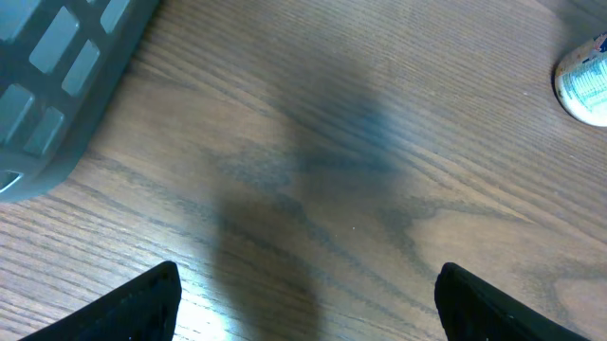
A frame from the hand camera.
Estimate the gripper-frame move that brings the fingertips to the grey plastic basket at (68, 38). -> I'd say 10.1 cm to the left, 6.6 cm up and 7.2 cm forward.
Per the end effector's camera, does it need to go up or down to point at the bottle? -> The gripper should go up.
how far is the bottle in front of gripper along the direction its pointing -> About 16.2 cm along the axis.
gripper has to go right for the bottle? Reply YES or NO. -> YES
